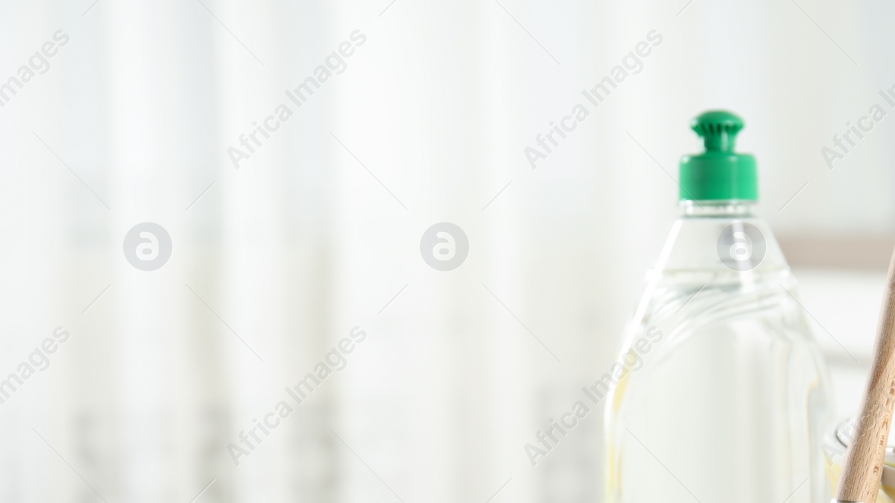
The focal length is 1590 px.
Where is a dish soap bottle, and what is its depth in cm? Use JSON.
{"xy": [715, 423], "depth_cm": 63.8}
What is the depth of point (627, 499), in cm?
61.9
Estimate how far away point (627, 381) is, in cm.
62.0
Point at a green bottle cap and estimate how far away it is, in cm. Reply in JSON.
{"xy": [718, 162], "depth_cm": 60.3}
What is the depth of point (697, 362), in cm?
63.1
